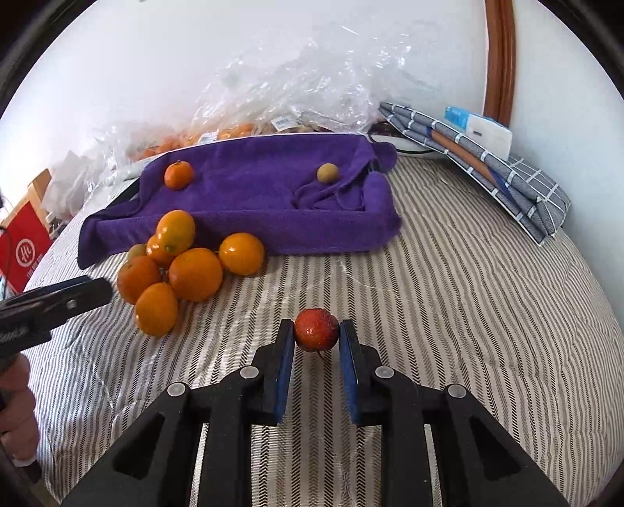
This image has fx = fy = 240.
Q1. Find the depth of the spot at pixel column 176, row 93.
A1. 15 inches

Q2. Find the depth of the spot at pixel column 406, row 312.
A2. 6 inches

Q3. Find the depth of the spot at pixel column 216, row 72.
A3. 14 inches

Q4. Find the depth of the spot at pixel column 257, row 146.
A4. 12 inches

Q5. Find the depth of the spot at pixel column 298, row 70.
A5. 13 inches

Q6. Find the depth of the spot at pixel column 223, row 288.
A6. 7 inches

